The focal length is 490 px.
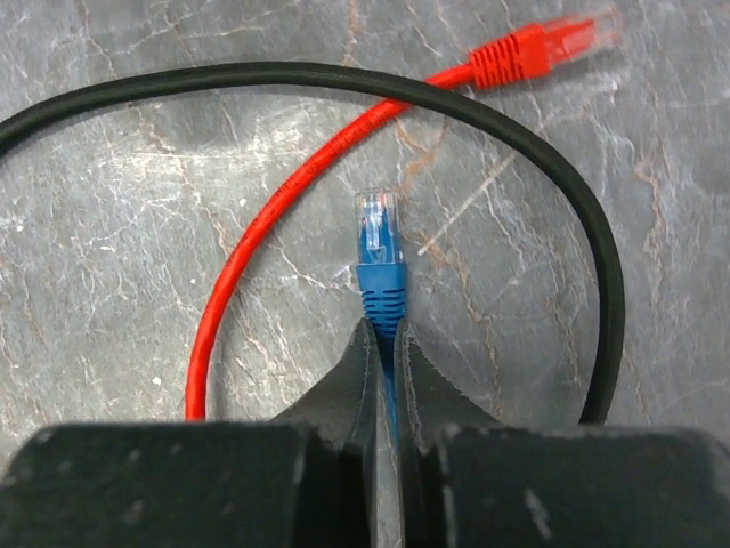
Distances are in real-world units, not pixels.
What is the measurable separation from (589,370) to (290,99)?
127 mm

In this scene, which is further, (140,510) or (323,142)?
(323,142)

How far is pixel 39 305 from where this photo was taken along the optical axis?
0.16m

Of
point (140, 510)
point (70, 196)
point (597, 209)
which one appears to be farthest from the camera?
point (70, 196)

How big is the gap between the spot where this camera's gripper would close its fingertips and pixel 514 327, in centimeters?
4.0

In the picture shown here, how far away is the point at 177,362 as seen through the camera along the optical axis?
0.16 m

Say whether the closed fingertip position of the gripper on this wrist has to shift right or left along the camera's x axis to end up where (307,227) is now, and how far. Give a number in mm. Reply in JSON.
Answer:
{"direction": "left", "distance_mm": 25}

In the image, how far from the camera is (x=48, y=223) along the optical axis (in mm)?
159

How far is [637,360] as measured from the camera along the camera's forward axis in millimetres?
152

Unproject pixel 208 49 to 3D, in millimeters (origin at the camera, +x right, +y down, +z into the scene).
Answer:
(-48, -69, 154)

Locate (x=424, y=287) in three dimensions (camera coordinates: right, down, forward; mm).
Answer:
(19, 4, 154)

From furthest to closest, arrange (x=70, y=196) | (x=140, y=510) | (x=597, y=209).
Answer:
1. (x=70, y=196)
2. (x=597, y=209)
3. (x=140, y=510)

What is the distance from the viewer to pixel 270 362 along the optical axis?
158mm

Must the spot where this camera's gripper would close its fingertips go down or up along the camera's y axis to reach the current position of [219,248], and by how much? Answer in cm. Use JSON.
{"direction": "up", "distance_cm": 2.6}

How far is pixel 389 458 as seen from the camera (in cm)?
10.2

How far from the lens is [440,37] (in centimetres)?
15.0

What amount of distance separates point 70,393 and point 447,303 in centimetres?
12.4

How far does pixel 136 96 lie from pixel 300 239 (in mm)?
66

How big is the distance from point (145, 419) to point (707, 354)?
18.1 centimetres

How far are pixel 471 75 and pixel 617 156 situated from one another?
5.2 centimetres

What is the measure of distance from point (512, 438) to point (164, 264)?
14.5cm

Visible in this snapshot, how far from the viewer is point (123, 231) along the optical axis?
15.8 cm

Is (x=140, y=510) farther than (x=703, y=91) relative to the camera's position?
No

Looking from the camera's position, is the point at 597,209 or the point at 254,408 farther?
the point at 254,408

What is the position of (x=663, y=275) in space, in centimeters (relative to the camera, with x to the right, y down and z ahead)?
(9.5, 0.1, 15.0)

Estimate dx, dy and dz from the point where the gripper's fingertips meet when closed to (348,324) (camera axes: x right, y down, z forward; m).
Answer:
(-0.013, -0.002, 0.007)

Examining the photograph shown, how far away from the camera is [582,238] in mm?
151
